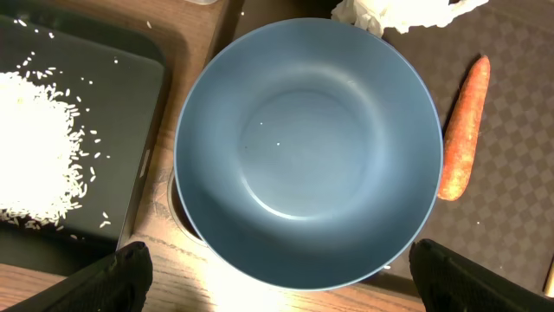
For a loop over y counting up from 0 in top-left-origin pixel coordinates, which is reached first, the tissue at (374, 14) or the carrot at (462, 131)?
the tissue

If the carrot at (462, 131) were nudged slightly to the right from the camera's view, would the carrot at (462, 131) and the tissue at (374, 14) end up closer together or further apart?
further apart

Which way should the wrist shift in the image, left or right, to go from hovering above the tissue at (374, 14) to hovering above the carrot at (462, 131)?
right

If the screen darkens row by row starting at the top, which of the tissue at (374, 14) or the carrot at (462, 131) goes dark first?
the tissue

